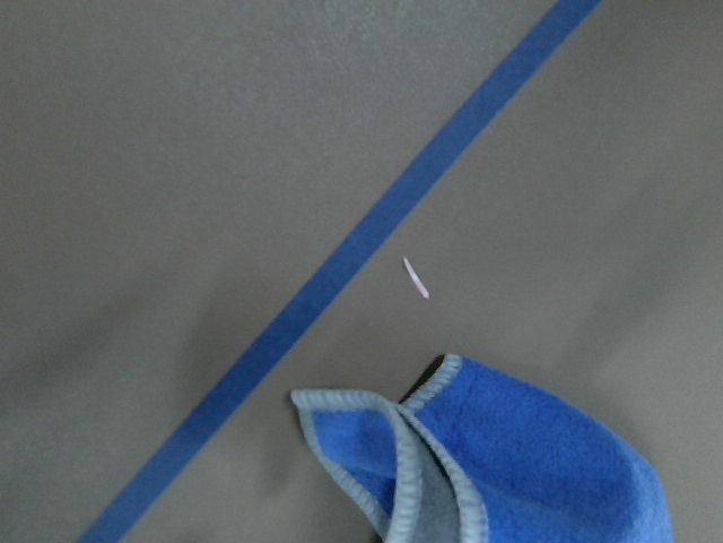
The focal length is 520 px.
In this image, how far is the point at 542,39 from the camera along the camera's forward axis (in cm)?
16.3

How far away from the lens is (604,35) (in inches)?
6.60

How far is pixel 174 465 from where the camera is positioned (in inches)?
6.42

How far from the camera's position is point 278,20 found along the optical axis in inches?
5.69

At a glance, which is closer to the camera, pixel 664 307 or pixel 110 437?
pixel 110 437

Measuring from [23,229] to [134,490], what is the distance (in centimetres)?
8.5

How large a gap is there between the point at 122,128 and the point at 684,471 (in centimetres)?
24.3

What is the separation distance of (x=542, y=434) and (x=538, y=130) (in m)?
0.100

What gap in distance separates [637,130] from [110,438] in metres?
0.196

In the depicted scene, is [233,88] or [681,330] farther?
[681,330]

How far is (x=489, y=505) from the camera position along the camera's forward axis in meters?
0.149

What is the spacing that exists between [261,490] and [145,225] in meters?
0.093

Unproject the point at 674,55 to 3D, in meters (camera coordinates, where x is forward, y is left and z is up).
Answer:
(0.175, -0.105, 0.072)

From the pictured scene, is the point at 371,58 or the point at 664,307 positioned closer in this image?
the point at 371,58

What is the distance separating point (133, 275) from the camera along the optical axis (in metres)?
0.149

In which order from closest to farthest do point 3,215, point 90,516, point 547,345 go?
point 3,215 → point 90,516 → point 547,345

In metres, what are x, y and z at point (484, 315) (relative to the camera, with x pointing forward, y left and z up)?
(0.178, -0.041, -0.015)

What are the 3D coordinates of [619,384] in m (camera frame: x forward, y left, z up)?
(0.197, -0.097, -0.043)

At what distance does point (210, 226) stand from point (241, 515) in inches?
3.76

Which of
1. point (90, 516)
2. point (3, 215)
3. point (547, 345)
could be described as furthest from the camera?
point (547, 345)

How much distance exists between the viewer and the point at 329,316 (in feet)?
0.542

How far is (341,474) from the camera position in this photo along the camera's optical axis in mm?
168

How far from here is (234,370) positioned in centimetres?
16.1
